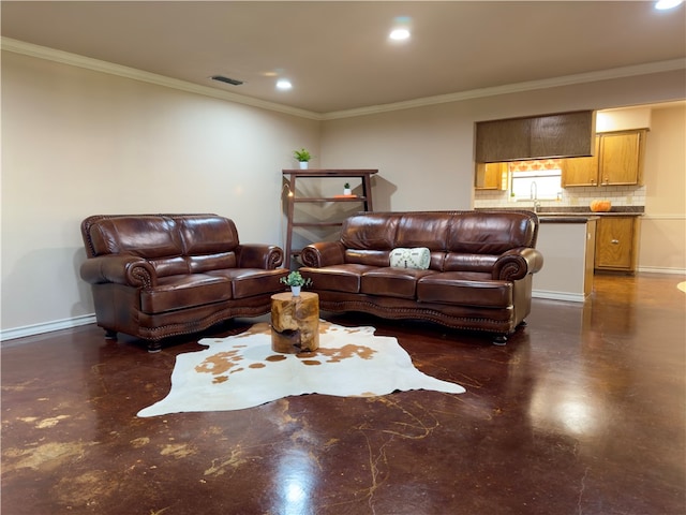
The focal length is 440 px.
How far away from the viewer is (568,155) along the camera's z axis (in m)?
5.16

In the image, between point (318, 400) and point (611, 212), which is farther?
point (611, 212)

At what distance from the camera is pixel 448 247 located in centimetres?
443

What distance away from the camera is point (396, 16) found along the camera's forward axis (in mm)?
3273

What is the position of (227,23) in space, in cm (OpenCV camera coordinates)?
(-89, -181, 338)

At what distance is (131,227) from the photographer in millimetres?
3924

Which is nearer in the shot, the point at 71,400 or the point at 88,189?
the point at 71,400

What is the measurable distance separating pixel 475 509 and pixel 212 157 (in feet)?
15.6

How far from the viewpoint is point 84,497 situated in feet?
5.31

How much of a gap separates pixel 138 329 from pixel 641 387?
11.2 ft

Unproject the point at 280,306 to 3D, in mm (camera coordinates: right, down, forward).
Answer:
(-451, 351, 3148)

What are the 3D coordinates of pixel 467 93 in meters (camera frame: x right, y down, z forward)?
(1.56, -2.05, 5.48)

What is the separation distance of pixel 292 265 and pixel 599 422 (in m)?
4.74

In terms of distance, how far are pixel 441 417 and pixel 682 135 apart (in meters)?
7.19

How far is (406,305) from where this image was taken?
12.7ft

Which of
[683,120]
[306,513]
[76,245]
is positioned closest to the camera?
[306,513]

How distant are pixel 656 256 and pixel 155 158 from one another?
298 inches

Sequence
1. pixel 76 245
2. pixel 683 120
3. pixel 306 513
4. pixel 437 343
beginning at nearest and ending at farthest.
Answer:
1. pixel 306 513
2. pixel 437 343
3. pixel 76 245
4. pixel 683 120

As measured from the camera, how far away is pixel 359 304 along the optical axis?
414 centimetres

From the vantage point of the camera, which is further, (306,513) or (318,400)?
(318,400)

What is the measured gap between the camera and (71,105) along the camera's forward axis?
404 centimetres

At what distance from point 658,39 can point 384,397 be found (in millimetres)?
3881

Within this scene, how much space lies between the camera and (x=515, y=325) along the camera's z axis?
350 centimetres
